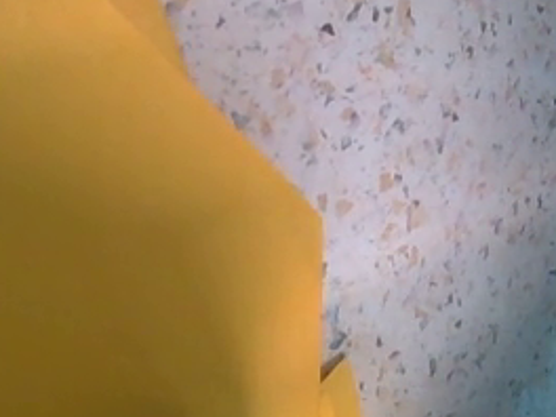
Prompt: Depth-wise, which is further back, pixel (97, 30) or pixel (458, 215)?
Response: Pixel (458, 215)

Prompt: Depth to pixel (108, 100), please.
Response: 7.9 centimeters

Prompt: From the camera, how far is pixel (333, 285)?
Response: 11.2 centimeters

